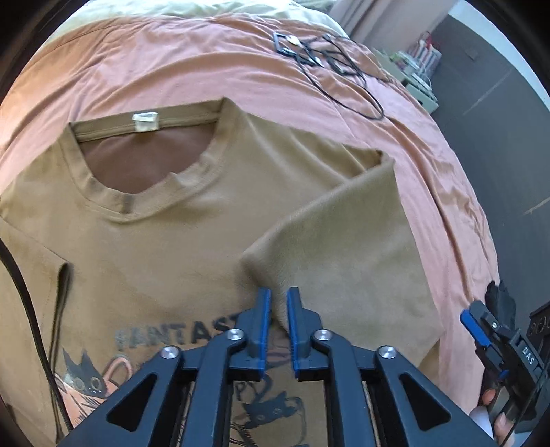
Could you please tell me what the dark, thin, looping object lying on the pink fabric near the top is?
It appears to be a dark cable.
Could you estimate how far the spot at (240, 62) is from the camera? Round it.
23 cm
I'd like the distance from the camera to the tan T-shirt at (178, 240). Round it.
14 cm
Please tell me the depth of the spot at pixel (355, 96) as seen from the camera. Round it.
28 cm
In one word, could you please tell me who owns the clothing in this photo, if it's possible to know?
Unknown
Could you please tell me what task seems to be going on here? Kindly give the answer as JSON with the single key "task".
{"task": "folding a T-shirt"}
